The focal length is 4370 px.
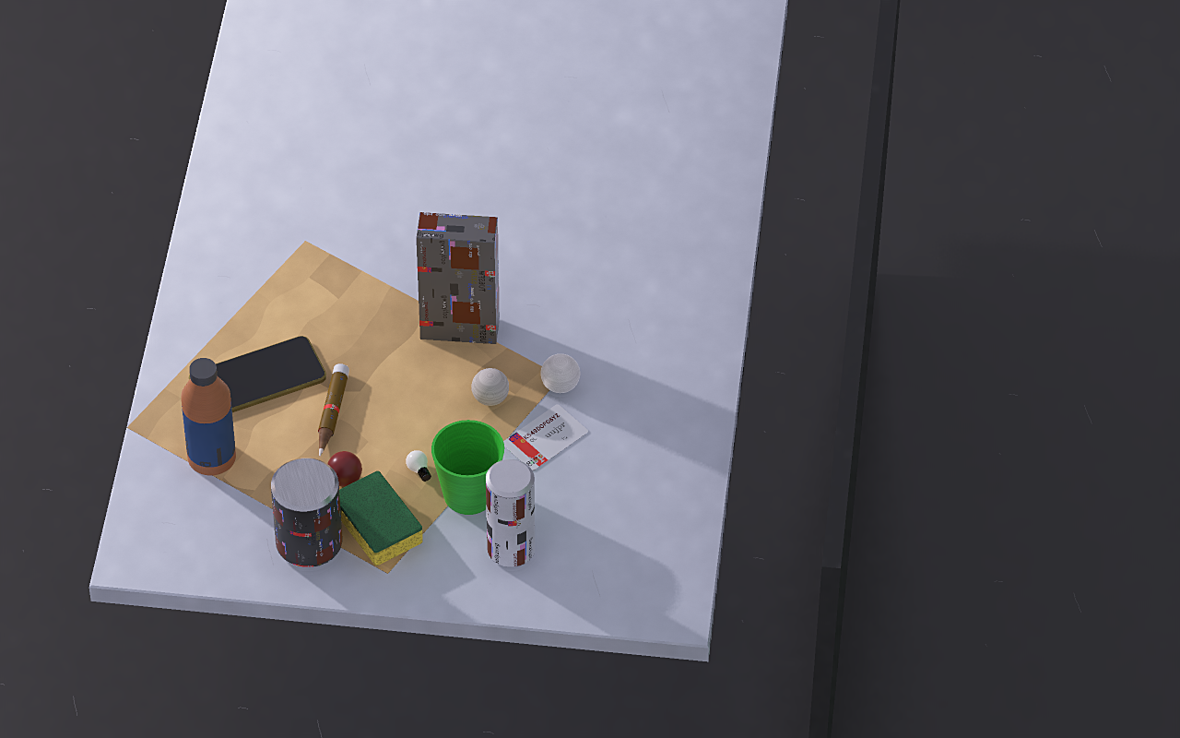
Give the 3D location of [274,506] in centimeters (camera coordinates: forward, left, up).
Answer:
(477.9, 34.5, -15.1)

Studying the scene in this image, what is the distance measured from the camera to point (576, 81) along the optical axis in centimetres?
530.0

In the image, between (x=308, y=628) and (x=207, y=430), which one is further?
(x=308, y=628)

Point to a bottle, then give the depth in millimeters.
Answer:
(207, 420), 4838 millimeters

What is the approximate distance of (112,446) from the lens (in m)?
5.756

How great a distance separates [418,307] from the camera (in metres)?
4.997

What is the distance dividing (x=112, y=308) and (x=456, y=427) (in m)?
1.166

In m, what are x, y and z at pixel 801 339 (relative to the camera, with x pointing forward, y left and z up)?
(5.877, -0.284, 0.039)

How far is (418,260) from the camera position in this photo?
194.20 inches

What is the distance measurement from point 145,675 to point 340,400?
71.4 centimetres

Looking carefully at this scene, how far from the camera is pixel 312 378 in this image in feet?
16.383

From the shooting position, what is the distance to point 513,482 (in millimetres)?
4742

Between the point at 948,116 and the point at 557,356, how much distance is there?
1328mm

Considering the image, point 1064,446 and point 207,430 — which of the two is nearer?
point 207,430

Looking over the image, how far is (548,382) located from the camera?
496.7 centimetres

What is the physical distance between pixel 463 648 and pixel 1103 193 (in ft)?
3.827

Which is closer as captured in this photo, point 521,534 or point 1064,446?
point 521,534

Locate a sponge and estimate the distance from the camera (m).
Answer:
(378, 518), 4.839 m

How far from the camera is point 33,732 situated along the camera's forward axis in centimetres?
546.9
